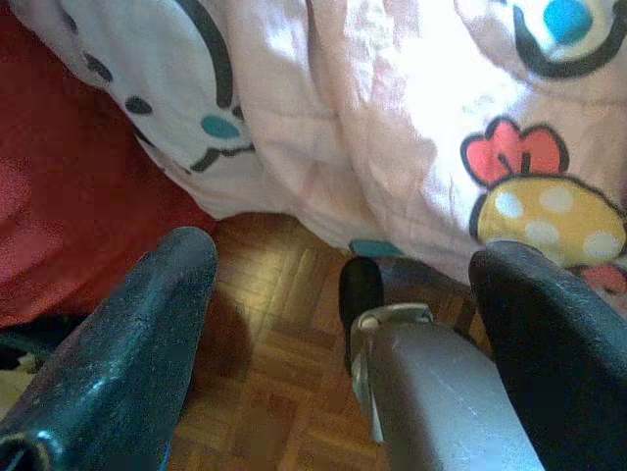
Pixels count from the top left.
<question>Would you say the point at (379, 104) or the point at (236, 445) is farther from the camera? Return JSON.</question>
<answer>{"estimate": "point at (236, 445)"}</answer>
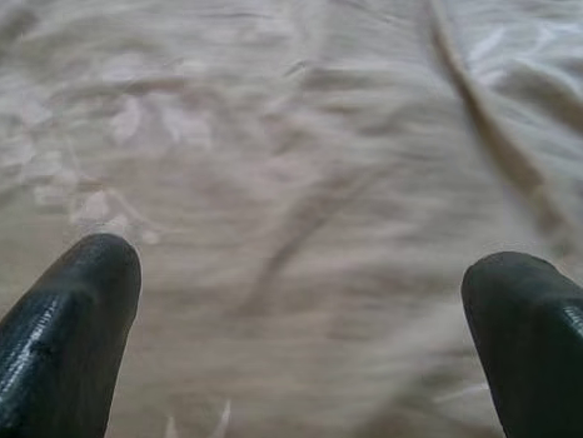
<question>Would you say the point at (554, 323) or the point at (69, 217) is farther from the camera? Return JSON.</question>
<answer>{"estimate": "point at (69, 217)"}</answer>
